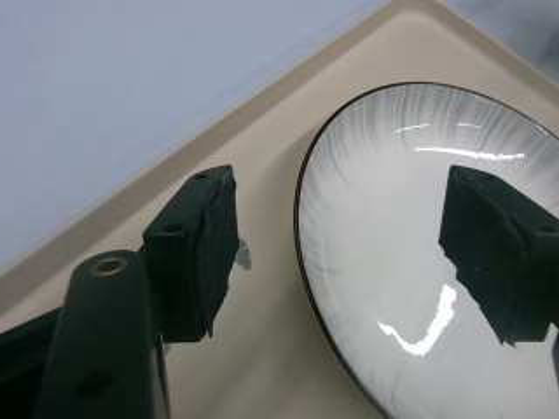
**How far back from the lens is pixel [535, 61]?
1. 18.2 centimeters
2. 30.1 centimeters**
2

**In this picture, how far from the camera is pixel [30, 280]?
1. 24.5 centimeters
2. 13.9 centimeters**
2

**does the camera sit more than 9.7 centimeters from pixel [514, 152]
1. No
2. Yes**
2

**Please compute the straight-line distance between pixel [535, 61] and pixel [514, 152].
1. 38.0 centimeters
2. 15.7 centimeters
3. 10.1 centimeters
4. 24.4 centimeters**
2

**What's the camera depth reading for pixel [226, 89]?
1. 20.9 centimeters
2. 9.6 centimeters
3. 4.4 centimeters
4. 45.7 centimeters**
1

**Pixel [528, 130] and pixel [30, 280]: distance?
1. 24.5 centimeters
2. 14.2 centimeters
3. 42.0 centimeters**
1

**Please tell me the depth of pixel [528, 130] as seen from the camera.
1. 14.2 centimeters
2. 10.0 centimeters
3. 20.1 centimeters**
3

